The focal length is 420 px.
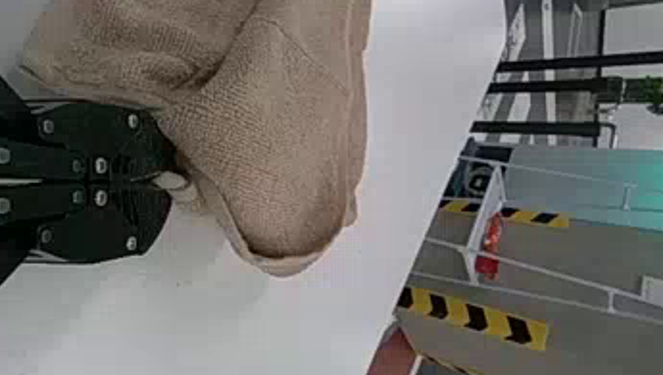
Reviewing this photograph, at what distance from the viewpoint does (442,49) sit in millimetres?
552

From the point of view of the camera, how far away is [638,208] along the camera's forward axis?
2.080m

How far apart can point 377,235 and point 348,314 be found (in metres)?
0.089

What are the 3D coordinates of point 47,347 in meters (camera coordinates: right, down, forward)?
(-0.136, 0.076, 0.193)

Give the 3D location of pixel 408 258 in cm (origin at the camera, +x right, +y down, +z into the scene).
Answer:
(9.5, 8.8, 52.7)

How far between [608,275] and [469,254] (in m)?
0.652

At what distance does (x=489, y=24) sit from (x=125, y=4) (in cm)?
65.3

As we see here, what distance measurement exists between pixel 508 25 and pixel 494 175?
2.209m

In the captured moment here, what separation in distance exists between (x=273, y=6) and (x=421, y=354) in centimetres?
285.0

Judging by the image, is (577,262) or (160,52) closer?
(160,52)

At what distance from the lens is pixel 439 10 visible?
1.725ft

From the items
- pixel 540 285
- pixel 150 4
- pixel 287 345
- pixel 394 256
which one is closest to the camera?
pixel 150 4

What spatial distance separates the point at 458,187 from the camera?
103.67 inches

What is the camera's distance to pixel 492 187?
2.097 m

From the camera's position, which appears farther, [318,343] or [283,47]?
[318,343]

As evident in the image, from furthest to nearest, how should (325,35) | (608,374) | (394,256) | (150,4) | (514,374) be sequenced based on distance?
(514,374), (608,374), (394,256), (325,35), (150,4)

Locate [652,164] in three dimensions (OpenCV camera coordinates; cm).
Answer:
(169.5, -12.3, 226.3)

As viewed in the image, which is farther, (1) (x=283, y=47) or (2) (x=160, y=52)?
(1) (x=283, y=47)

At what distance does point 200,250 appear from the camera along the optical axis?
0.855 feet

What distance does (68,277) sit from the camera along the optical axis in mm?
197

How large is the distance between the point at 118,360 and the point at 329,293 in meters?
0.202

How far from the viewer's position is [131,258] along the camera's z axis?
0.733 feet

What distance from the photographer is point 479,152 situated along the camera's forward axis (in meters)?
2.793
